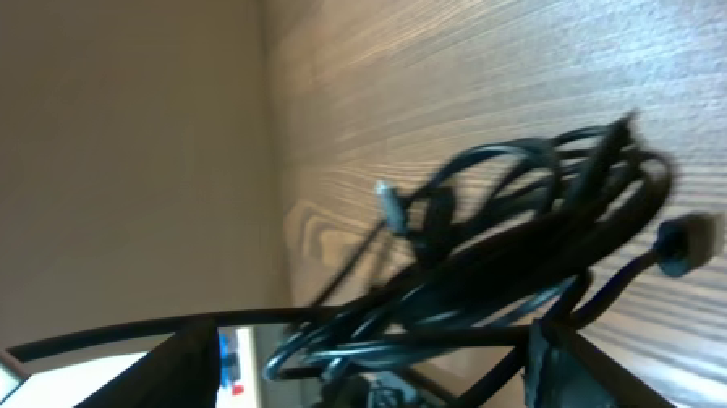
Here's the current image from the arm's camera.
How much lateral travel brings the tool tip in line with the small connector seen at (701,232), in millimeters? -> Right: 170 millimeters
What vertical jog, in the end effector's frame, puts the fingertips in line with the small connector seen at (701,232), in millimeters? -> Down: 84 millimeters
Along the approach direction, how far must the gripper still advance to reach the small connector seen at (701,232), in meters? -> 0.164 meters
